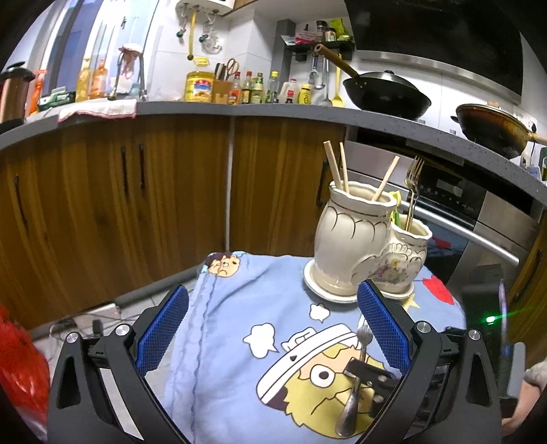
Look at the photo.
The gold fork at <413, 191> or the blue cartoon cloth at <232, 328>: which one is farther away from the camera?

gold fork

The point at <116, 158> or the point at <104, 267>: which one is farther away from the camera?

point at <104, 267>

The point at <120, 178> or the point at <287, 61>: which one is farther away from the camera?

point at <287, 61>

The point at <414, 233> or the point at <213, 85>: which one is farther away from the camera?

point at <213, 85>

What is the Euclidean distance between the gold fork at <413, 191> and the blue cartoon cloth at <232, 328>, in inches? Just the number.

12.8

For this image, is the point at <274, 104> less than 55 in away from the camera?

yes

